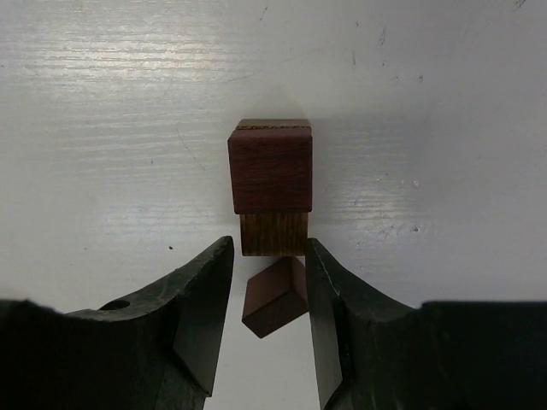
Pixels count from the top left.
### Are my finger tips less than 2.7 cm off from the dark brown block at (270, 158)?
A: Yes
B: No
B

